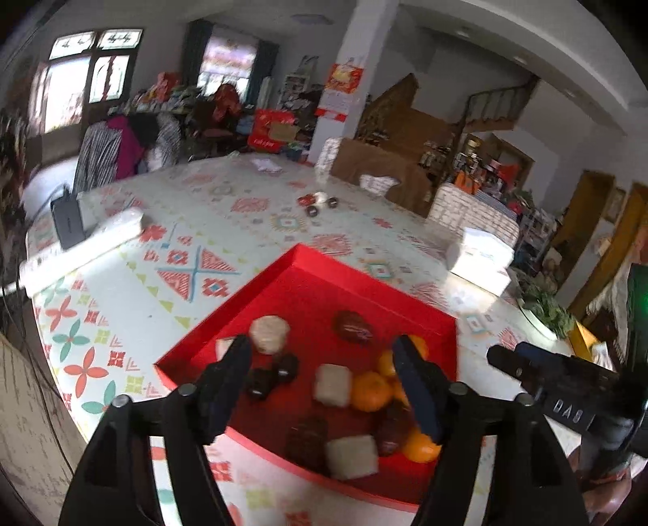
Give me the difference in range between the surface at column 318, row 104 and the surface at column 271, row 221, the first being farther.
A. 3821 mm
B. 884 mm
C. 7945 mm
D. 1837 mm
-> D. 1837 mm
Please compare the surface at column 272, row 87 and the surface at column 487, row 189 and say which is nearer to the camera.
A. the surface at column 272, row 87
B. the surface at column 487, row 189
-> B. the surface at column 487, row 189
The surface at column 363, row 193 closer than 1800 mm to the lens?
A. Yes
B. No
-> A. Yes
How far is the surface at column 207, row 418 from where the picture was taken?
A. 117 mm
B. 224 mm
C. 61 mm
-> C. 61 mm
Estimate the camera's range to the surface at column 381, row 386.
A. 315 mm
B. 537 mm
C. 185 mm
-> C. 185 mm
If I drew a straight line from the surface at column 381, row 386 to the surface at column 363, row 193, how long would it be?
A. 638 mm
B. 340 mm
C. 181 mm
-> A. 638 mm
Can you estimate how far the surface at column 272, row 87 is from the surface at column 271, row 221?
A. 6948 mm
B. 10319 mm
-> A. 6948 mm
